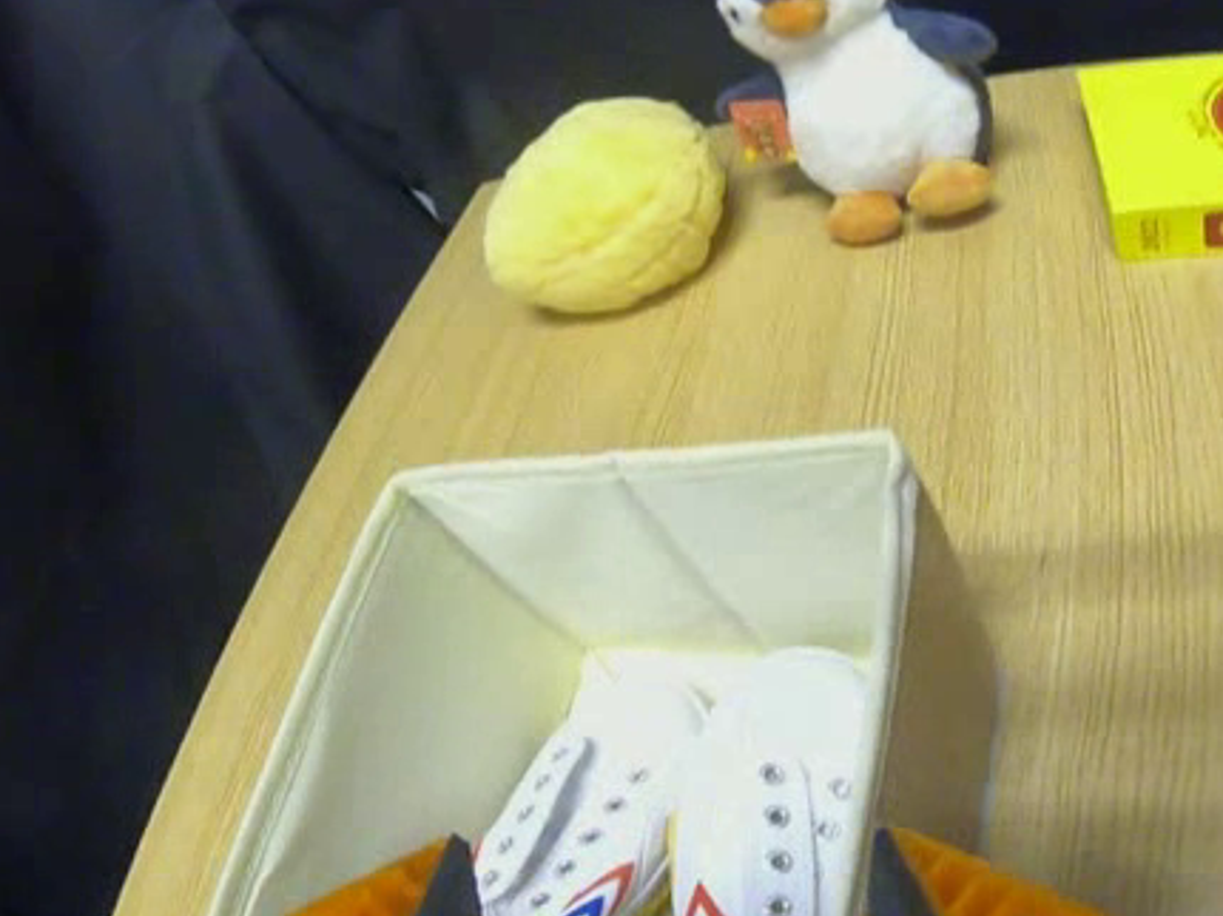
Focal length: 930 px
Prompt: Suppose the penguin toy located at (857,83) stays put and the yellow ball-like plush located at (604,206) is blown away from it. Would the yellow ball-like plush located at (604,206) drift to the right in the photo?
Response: no

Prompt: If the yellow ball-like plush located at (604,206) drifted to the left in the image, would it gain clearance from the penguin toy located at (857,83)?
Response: yes

